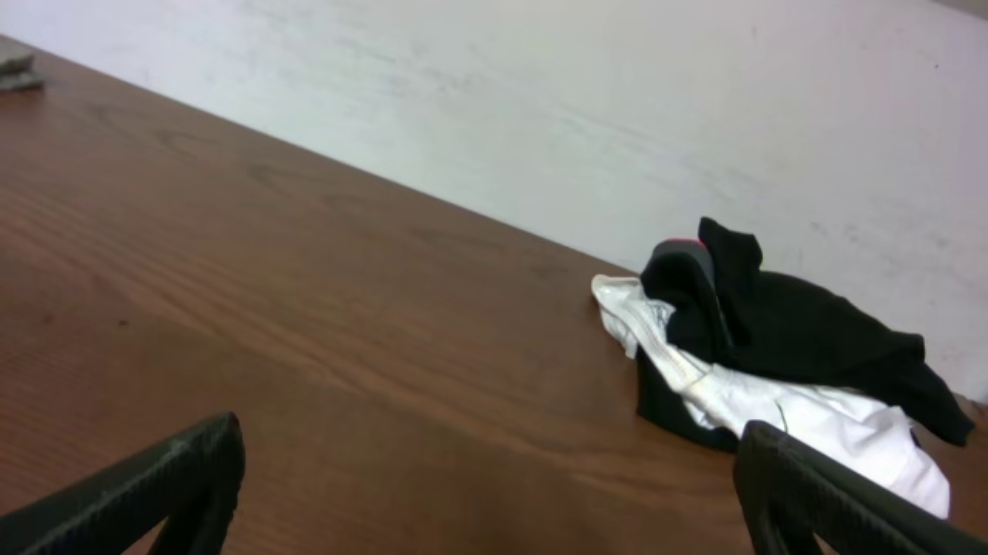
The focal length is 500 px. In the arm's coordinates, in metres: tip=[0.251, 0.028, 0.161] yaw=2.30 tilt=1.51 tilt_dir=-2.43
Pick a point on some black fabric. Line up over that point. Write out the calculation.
Black fabric: at (808, 339)
Where the gripper would land: below the picture
Offset right in the picture ~ 0.290 m
Offset up in the picture ~ 0.264 m
Picture right, in the arm's axes = (cos(yaw), sin(yaw)) = (cos(2.30), sin(2.30)) = (-0.666, 0.746)
Picture up, in the arm's axes = (-sin(yaw), cos(yaw)) = (-0.746, -0.666)
Move = offset right * picture right + offset up * picture up = 0.290 * (-0.666, 0.746) + 0.264 * (-0.746, -0.666) = (-0.390, 0.041) m
New position = tip + move = (0.251, 0.028) + (-0.390, 0.041) = (-0.139, 0.069) m
Length of the move = sqrt((-0.390)**2 + 0.041**2) = 0.392 m
Lined up before the move (within 0.02 m)? 0.392 >= 0.02, so no
